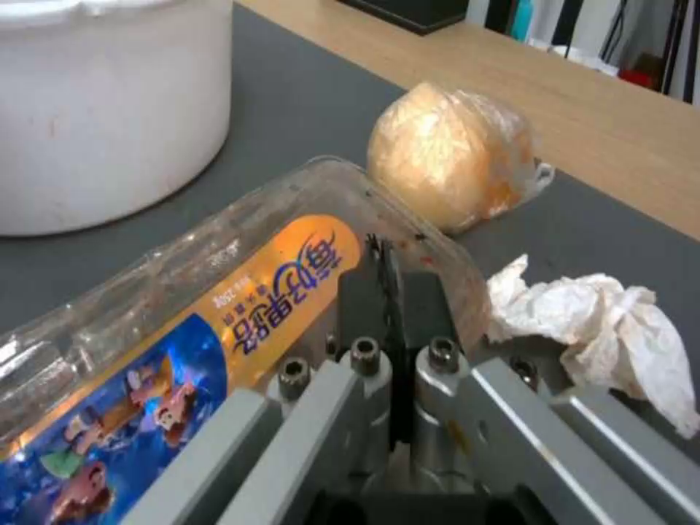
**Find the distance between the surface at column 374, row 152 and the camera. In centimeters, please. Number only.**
21.6

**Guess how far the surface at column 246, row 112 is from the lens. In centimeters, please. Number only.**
31.0

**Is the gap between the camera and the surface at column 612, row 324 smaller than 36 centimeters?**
Yes

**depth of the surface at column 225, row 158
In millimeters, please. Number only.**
264

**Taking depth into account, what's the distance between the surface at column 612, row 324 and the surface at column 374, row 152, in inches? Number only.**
5.4

